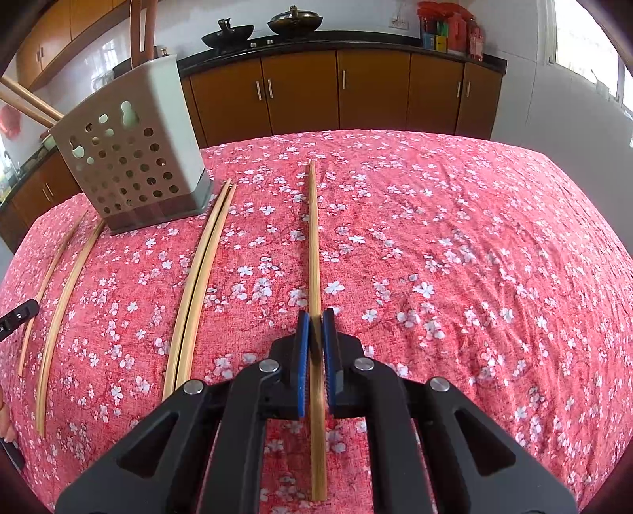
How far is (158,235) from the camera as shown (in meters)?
0.190

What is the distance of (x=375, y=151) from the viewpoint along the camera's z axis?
0.262 metres

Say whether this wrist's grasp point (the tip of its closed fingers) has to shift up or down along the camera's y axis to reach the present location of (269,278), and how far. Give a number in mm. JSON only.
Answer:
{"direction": "up", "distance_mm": 23}

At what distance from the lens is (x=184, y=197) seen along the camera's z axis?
19.0 cm

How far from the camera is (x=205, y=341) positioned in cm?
12.6

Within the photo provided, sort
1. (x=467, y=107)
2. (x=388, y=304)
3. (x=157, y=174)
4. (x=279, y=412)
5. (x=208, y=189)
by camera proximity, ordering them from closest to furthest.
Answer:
(x=279, y=412), (x=388, y=304), (x=157, y=174), (x=208, y=189), (x=467, y=107)

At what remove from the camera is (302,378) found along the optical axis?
0.246 ft

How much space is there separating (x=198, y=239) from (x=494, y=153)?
0.416m

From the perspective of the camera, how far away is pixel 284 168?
0.796ft

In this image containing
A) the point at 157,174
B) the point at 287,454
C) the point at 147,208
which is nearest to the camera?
the point at 287,454

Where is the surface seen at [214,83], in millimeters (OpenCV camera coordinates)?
(-517, -886, 933)

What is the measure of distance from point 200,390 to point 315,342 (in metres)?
0.067

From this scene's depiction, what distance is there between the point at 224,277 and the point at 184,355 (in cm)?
5.9

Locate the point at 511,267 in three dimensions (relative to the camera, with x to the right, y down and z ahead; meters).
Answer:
(0.151, 0.008, 0.144)

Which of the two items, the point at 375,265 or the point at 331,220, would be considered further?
the point at 331,220

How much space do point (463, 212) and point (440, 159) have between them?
0.103 meters

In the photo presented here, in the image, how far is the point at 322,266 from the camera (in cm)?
15.6

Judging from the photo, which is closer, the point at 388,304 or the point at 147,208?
the point at 388,304

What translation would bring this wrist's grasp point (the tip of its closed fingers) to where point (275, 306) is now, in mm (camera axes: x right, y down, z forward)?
(-25, -8, 11)

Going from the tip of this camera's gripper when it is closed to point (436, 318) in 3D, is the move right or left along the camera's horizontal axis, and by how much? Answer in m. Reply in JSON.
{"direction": "right", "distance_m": 0.069}

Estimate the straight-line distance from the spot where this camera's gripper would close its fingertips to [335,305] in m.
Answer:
0.016

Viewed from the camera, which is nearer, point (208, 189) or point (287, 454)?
point (287, 454)

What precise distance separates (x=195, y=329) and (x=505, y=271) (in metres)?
0.216

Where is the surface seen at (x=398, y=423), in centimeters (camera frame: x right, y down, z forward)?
(2.2, 4.4, 5.1)

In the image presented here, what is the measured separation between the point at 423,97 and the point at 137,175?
4.960 feet

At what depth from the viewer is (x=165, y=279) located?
15.6cm

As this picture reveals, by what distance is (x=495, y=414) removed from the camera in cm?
8.2
